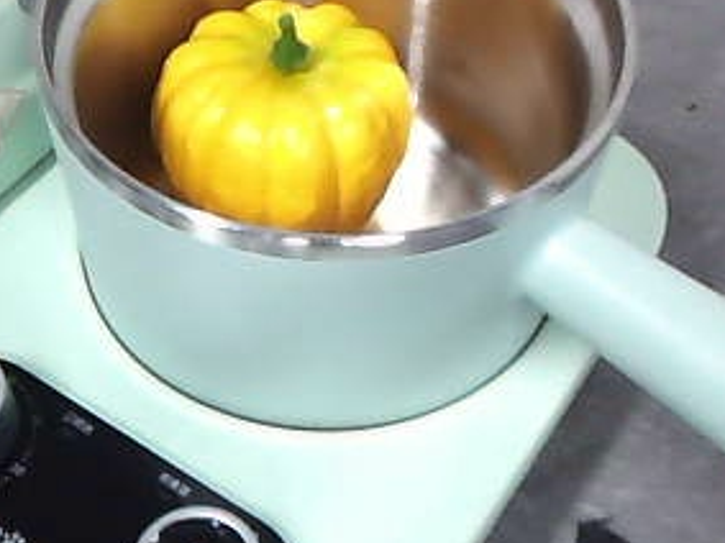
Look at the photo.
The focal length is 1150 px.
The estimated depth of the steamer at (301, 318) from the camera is 28.4 centimetres.
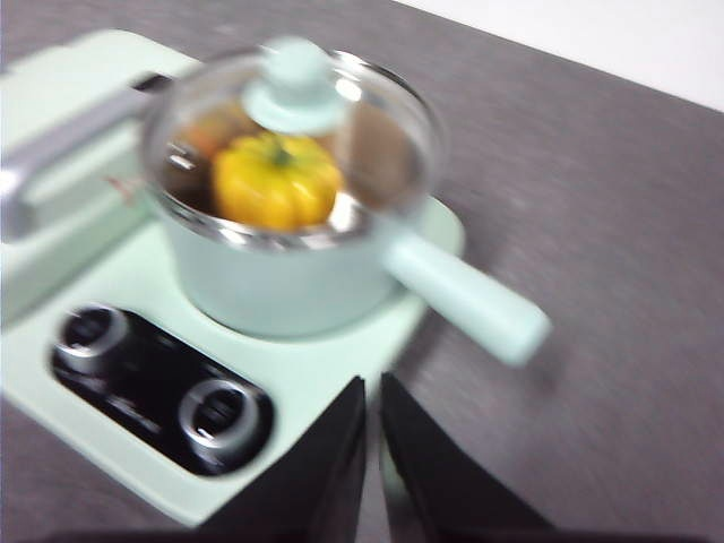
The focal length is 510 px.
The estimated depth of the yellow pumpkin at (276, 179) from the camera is 30.1 centimetres.
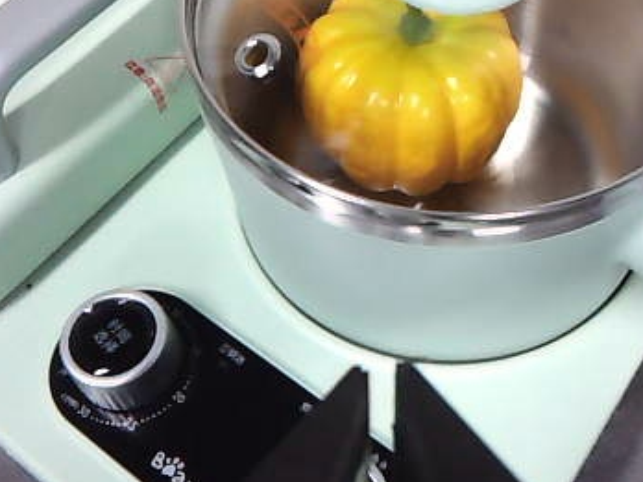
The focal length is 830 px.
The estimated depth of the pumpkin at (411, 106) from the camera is 26.9 centimetres.
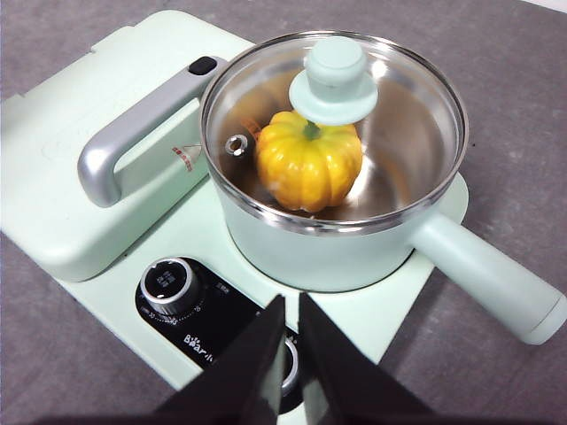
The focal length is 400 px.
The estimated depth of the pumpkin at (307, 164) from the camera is 27.3 centimetres.
